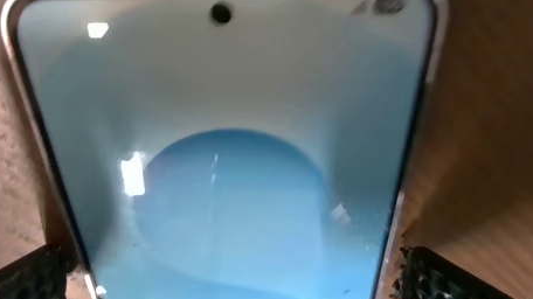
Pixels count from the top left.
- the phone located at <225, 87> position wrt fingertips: Left by 0.0 inches, up by 2.0 inches, back by 0.3 inches
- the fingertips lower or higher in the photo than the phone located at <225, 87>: Lower
